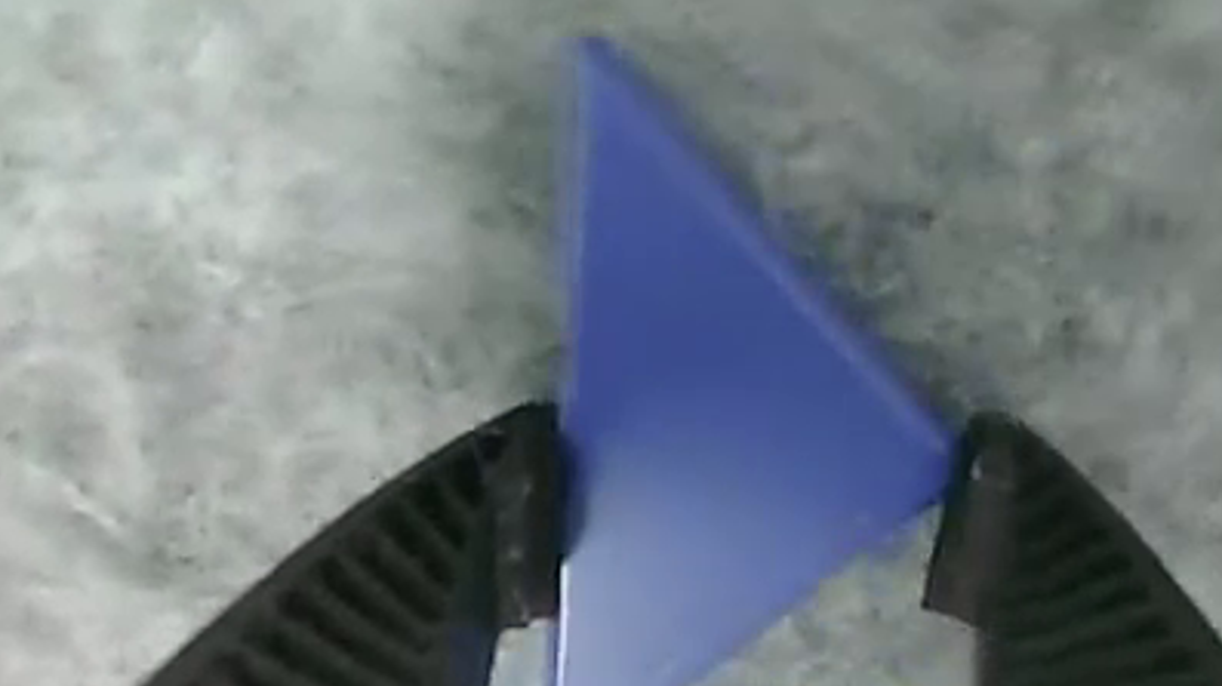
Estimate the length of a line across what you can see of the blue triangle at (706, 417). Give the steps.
Actual size ≈ 3.2 cm
Opposite edges: (560, 411), (945, 427)
Size in the image = √((945 − 560)² + (427 − 411)²) = 385 px
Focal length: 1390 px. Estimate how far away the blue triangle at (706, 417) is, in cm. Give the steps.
Depth = focal length × actual size / size in the image = 1390 × 3.2 / 385 = 11.6 cm
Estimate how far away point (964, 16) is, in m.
0.11
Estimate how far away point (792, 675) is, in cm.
13.1
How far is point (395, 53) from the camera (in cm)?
11.7
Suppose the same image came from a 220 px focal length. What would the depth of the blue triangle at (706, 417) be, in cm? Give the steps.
Depth = focal length × actual size / size in the image = 220 × 3.2 / 385 = 1.8 cm
